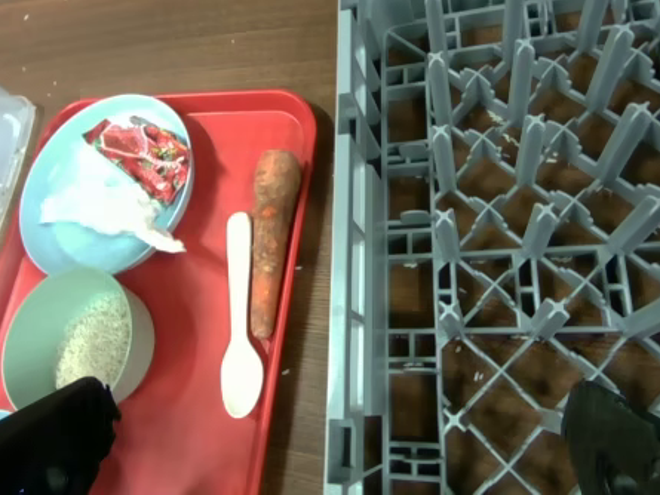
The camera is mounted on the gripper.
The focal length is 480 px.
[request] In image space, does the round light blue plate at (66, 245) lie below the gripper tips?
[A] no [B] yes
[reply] [A] no
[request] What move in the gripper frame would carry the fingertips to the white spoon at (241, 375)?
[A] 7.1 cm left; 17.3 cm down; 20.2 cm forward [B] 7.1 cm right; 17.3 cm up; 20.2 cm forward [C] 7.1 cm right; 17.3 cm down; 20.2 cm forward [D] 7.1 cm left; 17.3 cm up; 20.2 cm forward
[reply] [A] 7.1 cm left; 17.3 cm down; 20.2 cm forward
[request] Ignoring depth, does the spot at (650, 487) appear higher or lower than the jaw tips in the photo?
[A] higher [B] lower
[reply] [B] lower
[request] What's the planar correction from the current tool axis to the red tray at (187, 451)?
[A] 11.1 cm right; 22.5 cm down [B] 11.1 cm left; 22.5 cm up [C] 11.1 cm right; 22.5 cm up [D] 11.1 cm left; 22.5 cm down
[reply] [D] 11.1 cm left; 22.5 cm down
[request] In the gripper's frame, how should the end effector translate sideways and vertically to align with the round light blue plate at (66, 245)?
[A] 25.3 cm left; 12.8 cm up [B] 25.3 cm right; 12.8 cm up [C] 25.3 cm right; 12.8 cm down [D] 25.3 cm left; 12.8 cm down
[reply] [D] 25.3 cm left; 12.8 cm down
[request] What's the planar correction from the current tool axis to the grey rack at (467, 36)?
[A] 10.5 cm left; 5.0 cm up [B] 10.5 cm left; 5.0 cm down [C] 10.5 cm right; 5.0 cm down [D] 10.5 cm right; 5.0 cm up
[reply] [D] 10.5 cm right; 5.0 cm up
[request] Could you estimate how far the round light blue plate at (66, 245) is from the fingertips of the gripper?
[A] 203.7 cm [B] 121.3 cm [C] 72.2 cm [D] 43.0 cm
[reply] [D] 43.0 cm
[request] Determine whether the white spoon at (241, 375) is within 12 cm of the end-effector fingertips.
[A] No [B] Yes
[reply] [A] No
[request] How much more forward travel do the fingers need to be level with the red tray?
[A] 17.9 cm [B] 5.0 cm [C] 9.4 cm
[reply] [A] 17.9 cm
